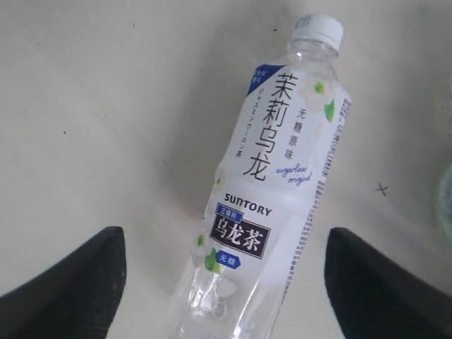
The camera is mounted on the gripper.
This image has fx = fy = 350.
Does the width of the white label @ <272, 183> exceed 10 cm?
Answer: no
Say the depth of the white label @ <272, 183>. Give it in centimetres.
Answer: 17.9 cm
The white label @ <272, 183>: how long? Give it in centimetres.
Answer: 12.4 cm
